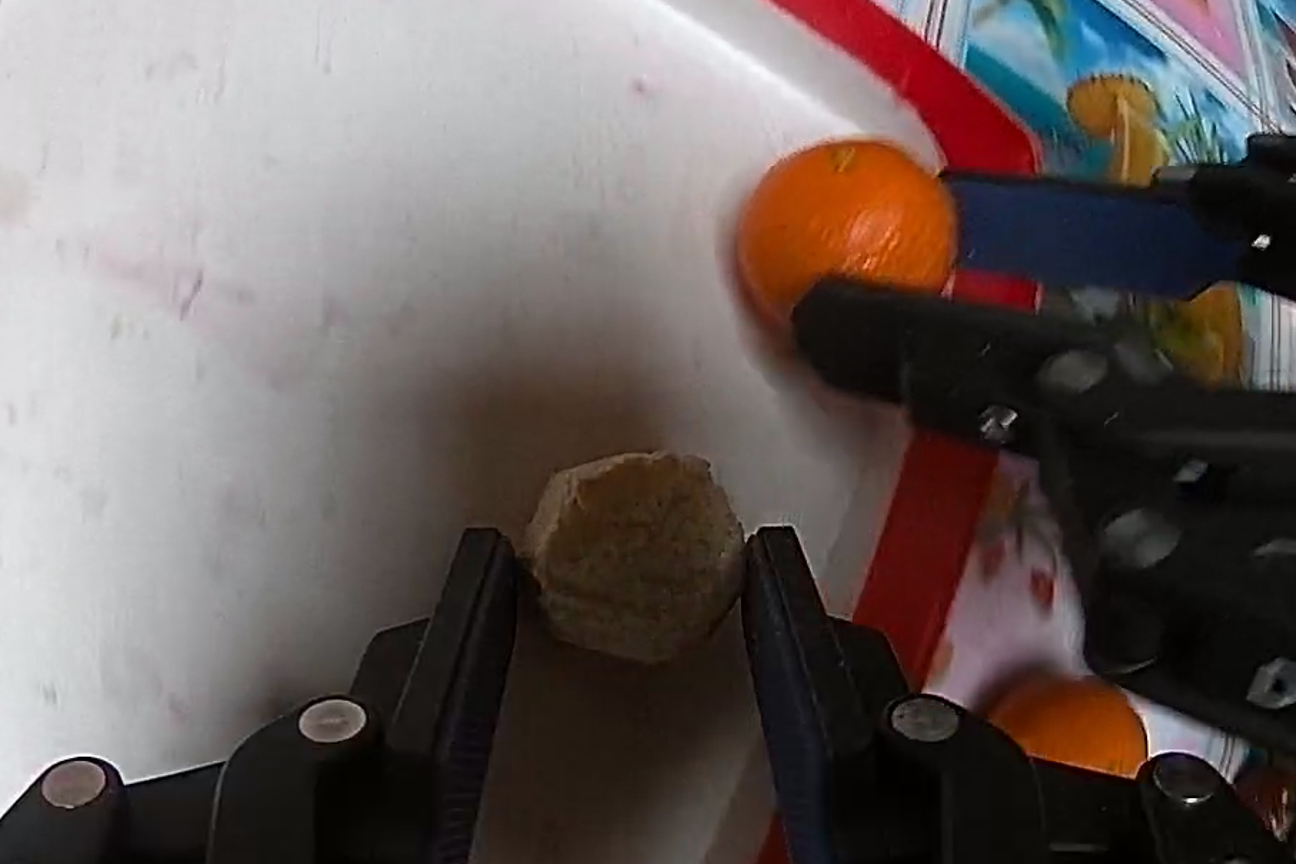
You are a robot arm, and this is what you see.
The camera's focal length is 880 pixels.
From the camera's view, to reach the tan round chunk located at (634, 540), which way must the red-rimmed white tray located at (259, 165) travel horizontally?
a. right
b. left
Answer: a
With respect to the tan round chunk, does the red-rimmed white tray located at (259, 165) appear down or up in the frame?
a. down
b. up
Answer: b
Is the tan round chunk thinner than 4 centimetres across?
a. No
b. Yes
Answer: b
